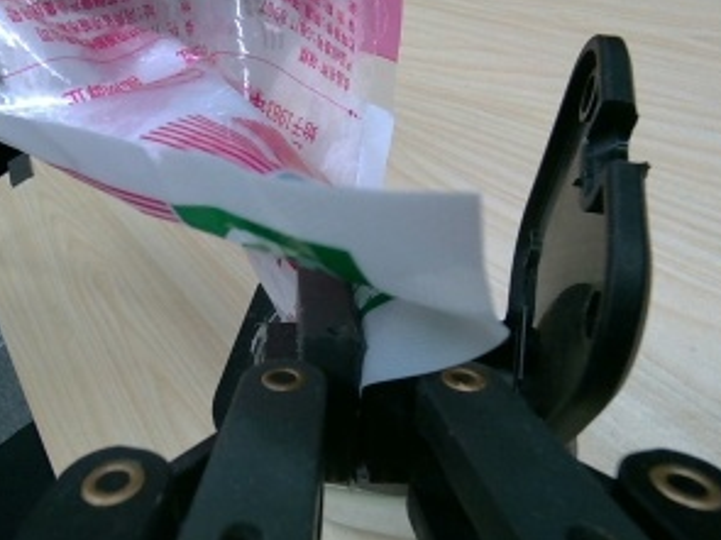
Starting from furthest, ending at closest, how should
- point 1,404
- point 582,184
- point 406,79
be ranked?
point 1,404, point 406,79, point 582,184

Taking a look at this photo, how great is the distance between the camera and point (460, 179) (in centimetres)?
30.7

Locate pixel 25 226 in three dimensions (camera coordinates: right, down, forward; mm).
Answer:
(-257, -34, 378)

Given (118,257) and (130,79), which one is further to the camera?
(118,257)

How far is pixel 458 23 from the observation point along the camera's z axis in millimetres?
406

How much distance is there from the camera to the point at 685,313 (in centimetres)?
23.3

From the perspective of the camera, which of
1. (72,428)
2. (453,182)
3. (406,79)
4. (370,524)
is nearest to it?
(370,524)

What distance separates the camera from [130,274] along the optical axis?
320mm

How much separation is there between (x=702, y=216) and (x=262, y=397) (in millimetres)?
256

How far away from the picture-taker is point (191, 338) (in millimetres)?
279

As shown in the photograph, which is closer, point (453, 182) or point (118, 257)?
point (453, 182)

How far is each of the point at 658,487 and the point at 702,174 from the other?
0.843 ft

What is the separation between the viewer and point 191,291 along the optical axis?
0.300 metres

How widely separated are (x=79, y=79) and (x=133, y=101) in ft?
0.045

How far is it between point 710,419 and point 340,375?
0.183m

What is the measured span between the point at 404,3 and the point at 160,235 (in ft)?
0.921

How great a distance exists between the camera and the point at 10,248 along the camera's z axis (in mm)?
366

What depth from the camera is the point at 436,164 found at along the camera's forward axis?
0.319 metres

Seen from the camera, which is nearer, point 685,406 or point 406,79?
point 685,406

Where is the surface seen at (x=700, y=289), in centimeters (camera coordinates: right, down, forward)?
(14.0, 0.8, 23.8)

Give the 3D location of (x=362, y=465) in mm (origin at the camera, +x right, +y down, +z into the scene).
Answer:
(0, 31, 86)

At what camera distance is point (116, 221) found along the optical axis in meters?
0.356

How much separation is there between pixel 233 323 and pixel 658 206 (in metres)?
0.217
